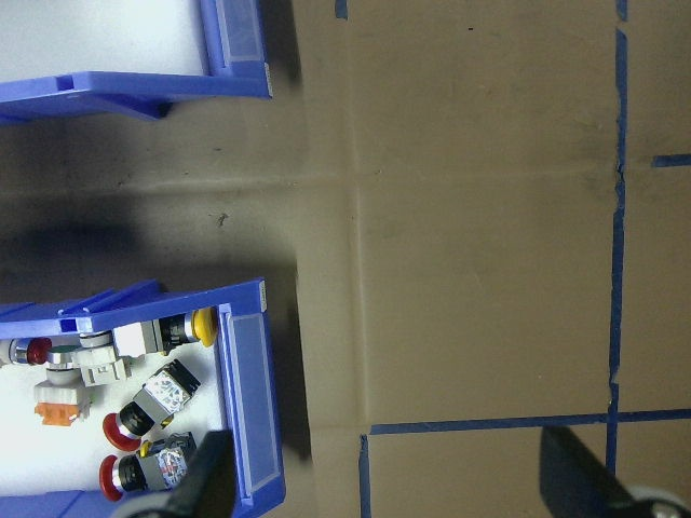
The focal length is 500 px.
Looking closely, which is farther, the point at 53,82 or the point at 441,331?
the point at 441,331

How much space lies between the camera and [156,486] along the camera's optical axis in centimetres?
41.9

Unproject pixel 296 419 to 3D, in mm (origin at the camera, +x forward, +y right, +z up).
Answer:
(473, -51, -153)

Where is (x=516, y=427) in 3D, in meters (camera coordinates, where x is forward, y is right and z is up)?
(0.474, 0.158, -0.161)

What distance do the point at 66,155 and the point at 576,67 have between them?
445 mm

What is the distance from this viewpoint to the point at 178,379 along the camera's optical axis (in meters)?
0.418

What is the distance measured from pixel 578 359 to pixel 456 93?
267mm

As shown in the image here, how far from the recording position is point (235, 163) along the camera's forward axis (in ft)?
1.430

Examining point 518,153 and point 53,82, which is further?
point 518,153

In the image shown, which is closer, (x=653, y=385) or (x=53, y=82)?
(x=53, y=82)

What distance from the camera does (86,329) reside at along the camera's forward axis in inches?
12.80

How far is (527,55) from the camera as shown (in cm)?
42.1

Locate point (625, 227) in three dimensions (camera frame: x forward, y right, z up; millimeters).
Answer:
(442, 245, 28)

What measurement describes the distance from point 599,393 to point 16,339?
0.502 metres

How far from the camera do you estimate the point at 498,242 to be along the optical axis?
445mm

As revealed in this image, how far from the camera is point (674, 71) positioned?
0.422 metres

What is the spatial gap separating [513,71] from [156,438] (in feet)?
1.451

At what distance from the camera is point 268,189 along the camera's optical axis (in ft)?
1.441

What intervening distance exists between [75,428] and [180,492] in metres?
0.402

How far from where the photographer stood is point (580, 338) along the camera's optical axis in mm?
460

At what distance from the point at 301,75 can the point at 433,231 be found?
0.579 ft
